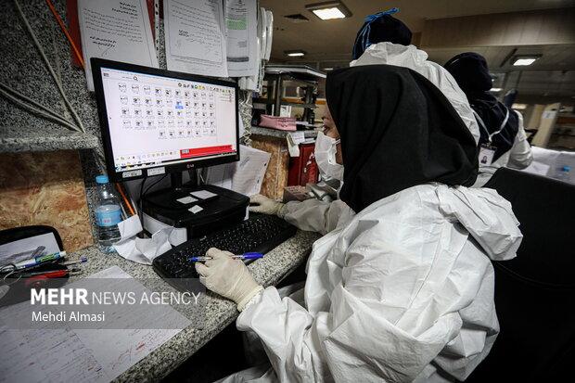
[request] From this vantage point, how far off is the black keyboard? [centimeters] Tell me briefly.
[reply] The black keyboard sits 71.1 cm from the camera.
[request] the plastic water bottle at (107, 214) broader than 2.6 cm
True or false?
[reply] True
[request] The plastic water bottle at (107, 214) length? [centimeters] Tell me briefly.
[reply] End to end, the plastic water bottle at (107, 214) spans about 17.8 cm.
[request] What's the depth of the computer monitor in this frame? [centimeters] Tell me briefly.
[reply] Looking through the camera, the computer monitor is about 71.8 cm away.
